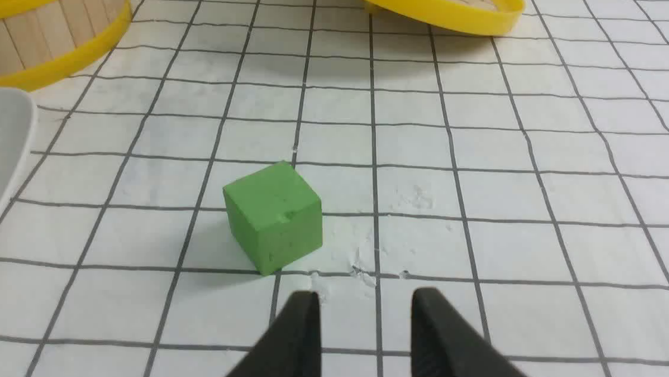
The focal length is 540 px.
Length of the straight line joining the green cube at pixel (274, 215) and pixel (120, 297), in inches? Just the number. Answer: 3.2
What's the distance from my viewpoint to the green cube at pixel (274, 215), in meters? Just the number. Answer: 0.243
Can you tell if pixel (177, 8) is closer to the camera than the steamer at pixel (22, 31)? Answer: no
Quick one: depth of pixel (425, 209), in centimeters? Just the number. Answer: 29.6
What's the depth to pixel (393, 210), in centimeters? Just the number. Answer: 29.5
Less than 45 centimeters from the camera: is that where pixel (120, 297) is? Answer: yes
